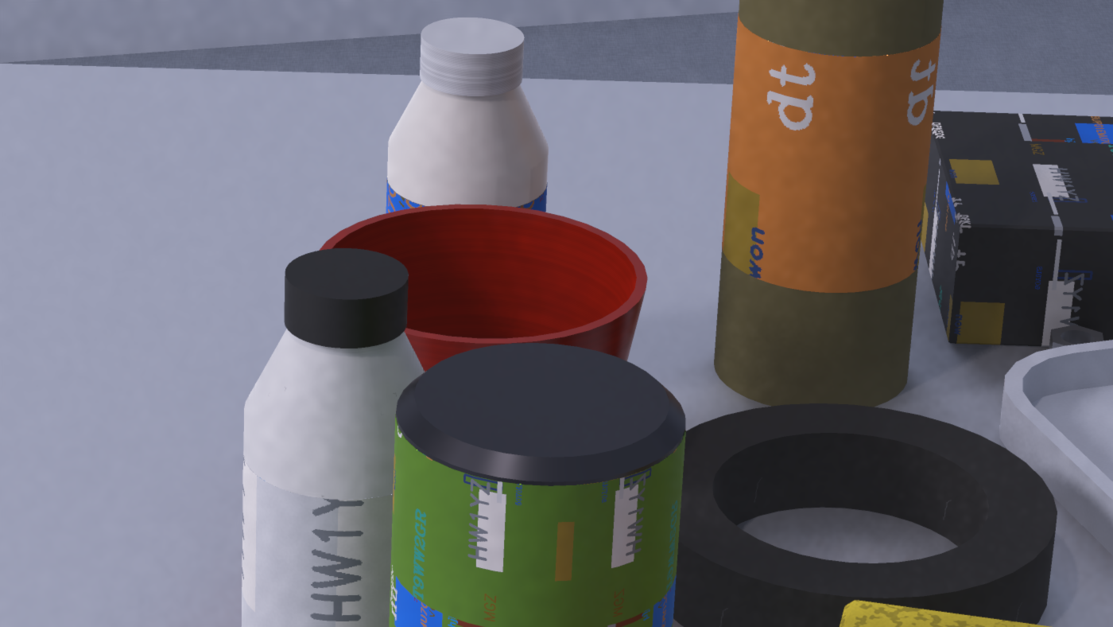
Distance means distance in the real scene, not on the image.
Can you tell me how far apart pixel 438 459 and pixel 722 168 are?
47.8cm

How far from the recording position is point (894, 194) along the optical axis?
3.541 feet

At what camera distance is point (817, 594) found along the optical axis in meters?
0.954

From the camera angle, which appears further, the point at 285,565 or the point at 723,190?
the point at 723,190

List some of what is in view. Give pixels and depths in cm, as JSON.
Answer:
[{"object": "bottle", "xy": [326, 445], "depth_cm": 88.2}]

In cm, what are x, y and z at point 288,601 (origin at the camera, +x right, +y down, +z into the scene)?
(-6.6, 7.1, 90.2)

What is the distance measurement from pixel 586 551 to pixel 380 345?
100 mm

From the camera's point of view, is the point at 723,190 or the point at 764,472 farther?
the point at 723,190

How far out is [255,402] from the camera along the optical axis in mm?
896

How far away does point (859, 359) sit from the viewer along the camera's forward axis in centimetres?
109.8

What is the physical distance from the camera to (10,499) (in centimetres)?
103.1

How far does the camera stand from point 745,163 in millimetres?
1085

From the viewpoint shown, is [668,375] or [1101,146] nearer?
[668,375]

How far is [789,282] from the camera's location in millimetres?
1087

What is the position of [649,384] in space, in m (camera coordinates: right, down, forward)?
(0.021, 0.016, 0.838)

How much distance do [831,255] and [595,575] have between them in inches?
11.28

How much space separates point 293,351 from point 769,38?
9.18 inches

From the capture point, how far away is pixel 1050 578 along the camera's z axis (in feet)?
3.335
